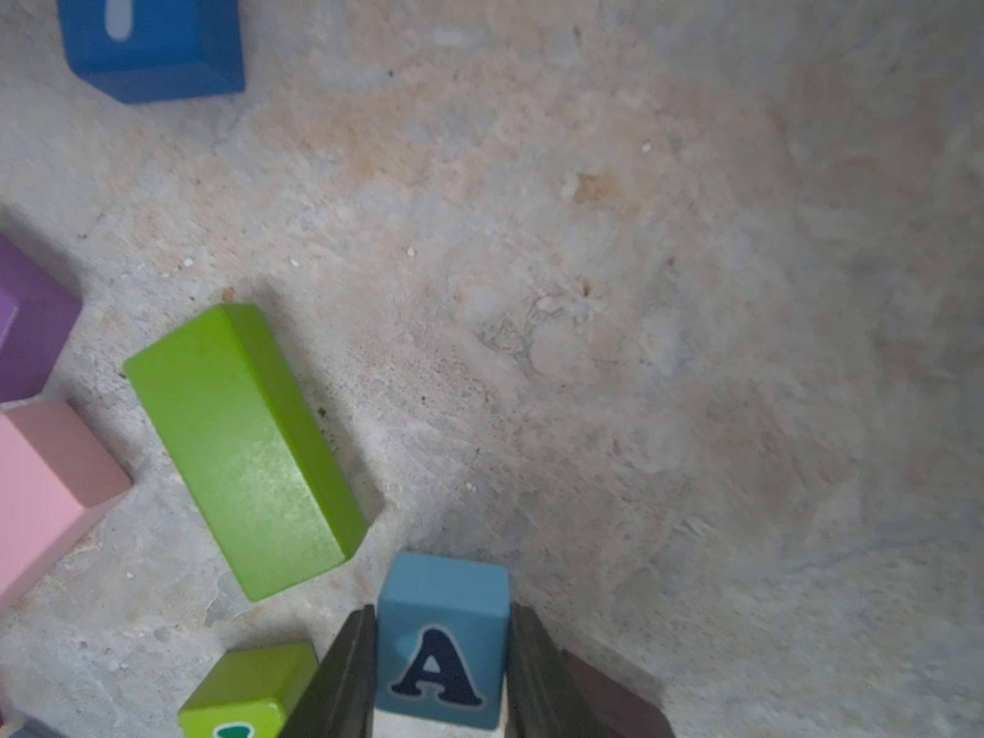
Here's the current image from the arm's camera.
If someone said the block at 444,585 is to the right of the green bar at 245,448 in this photo, would they be right? Answer in JSON.
Answer: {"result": "yes"}
To make the centring error on the pink bar at 2,511 worse, should the camera be rotated left or right? Answer in JSON.
Answer: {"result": "right"}
If a line-scan sensor read this frame column by column starting from the right edge, which would it capture first, the green bar at 245,448 or the pink bar at 2,511? Answer in JSON.
Answer: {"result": "the green bar"}
Calling sorted(objects, key=lambda o: o.y) on pixel coordinates with y pointing down, which is first, the green bar at 245,448 or the block at 444,585? Answer in JSON.
Answer: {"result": "the green bar"}
